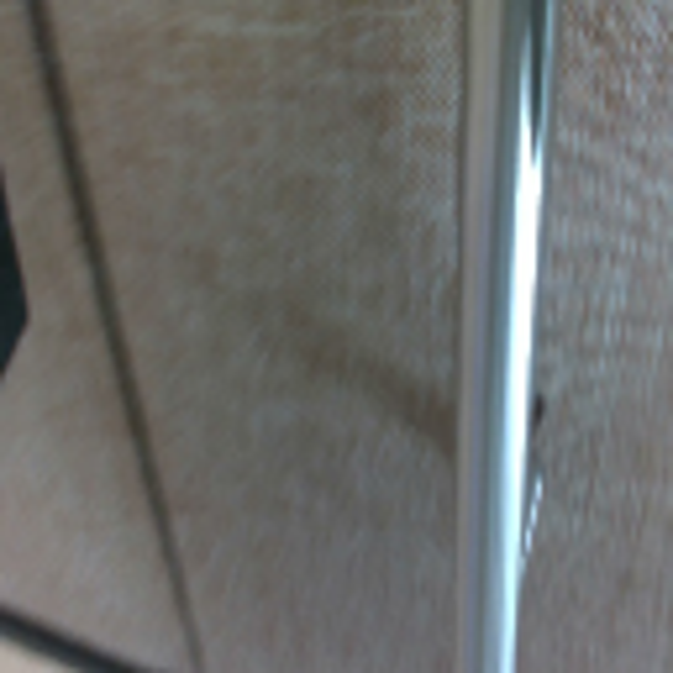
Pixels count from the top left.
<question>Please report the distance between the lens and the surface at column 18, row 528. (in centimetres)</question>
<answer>24.8 centimetres</answer>
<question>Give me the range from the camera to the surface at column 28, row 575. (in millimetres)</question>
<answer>260 millimetres</answer>
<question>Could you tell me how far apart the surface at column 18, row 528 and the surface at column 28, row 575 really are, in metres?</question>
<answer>0.020 metres</answer>
